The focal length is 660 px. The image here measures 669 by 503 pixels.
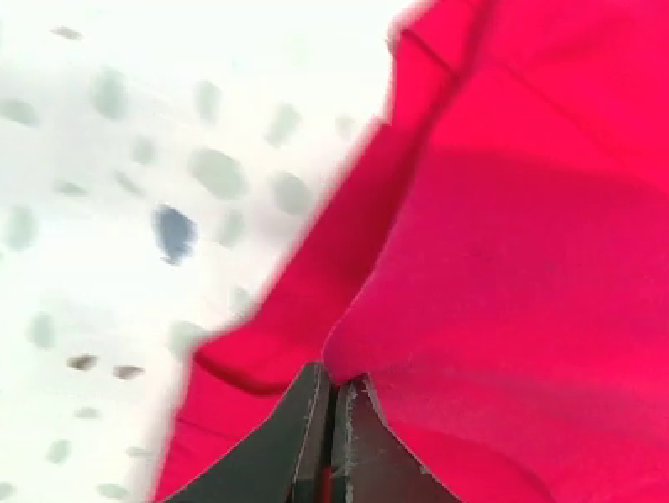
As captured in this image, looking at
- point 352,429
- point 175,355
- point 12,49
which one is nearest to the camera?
point 352,429

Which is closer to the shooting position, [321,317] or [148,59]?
[148,59]

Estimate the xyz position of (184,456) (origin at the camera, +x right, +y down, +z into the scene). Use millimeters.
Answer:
(-60, 82, 261)

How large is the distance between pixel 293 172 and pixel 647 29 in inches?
5.40

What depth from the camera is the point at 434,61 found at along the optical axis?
0.234 metres

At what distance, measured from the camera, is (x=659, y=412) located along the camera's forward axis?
0.264m

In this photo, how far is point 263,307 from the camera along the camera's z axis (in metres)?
0.249

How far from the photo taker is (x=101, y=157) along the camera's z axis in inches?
9.17

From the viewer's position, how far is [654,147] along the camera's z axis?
0.800 feet

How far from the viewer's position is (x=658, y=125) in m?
0.240

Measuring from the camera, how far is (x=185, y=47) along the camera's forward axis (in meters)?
0.227

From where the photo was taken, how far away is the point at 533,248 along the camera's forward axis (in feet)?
0.802

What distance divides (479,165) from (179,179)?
109 millimetres

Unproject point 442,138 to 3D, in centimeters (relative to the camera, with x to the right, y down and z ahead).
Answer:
(4.0, -4.1, 23.9)

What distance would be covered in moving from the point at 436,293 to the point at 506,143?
0.061 meters

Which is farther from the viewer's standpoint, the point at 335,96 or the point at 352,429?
the point at 335,96

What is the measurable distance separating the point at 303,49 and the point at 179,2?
0.143 ft

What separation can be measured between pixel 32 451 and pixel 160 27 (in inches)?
6.53

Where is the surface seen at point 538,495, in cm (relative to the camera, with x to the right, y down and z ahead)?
(8.9, 10.6, 27.6)

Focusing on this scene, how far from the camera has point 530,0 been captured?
0.743 ft

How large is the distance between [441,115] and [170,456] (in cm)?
16.8

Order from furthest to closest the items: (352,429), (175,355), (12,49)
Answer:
1. (175,355)
2. (12,49)
3. (352,429)

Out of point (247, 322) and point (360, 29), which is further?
point (247, 322)
